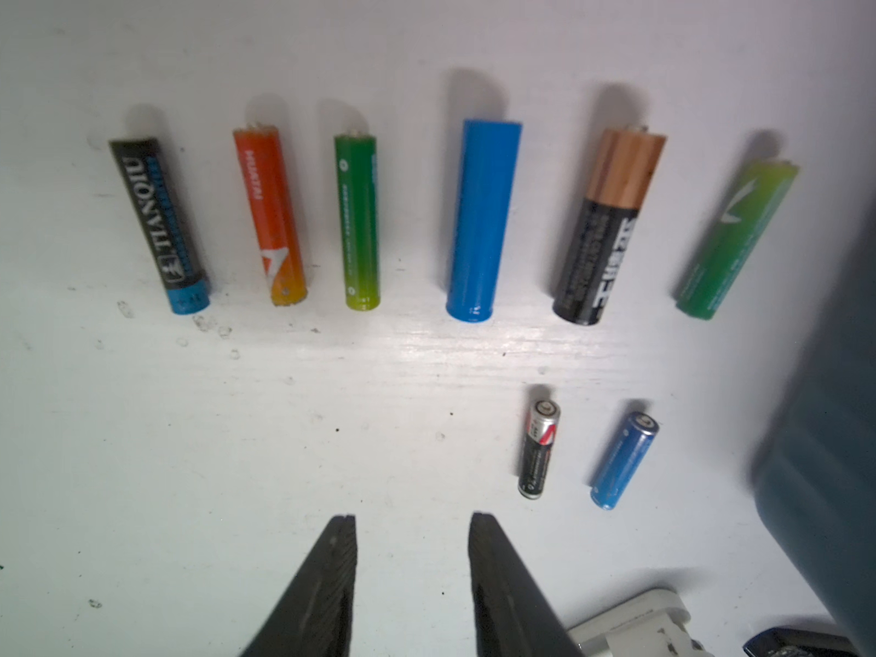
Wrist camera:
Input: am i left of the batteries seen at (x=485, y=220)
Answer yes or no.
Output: yes
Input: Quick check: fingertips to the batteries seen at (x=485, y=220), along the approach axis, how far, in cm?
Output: 3.1
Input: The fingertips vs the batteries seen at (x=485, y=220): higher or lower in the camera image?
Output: lower
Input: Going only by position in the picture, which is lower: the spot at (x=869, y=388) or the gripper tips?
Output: the gripper tips
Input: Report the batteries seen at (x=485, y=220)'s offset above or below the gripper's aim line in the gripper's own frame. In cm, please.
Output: 6.8 up
